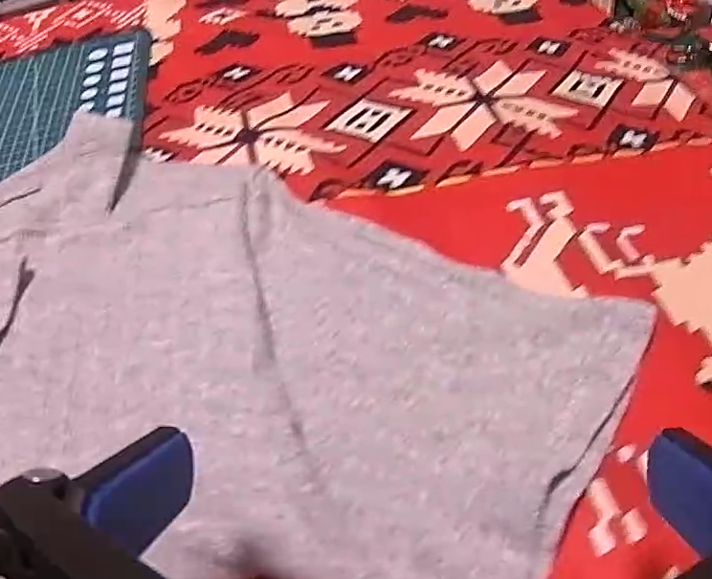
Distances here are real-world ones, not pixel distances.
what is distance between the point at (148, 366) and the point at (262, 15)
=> roughly 12.0 inches
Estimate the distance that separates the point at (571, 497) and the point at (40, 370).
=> Roughly 7.6 inches in a straight line.
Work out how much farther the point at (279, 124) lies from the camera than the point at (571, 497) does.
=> The point at (279, 124) is farther by 6.2 inches.
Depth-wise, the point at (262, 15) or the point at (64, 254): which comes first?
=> The point at (64, 254) is nearer.
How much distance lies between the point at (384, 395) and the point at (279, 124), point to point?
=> ~7.1 inches
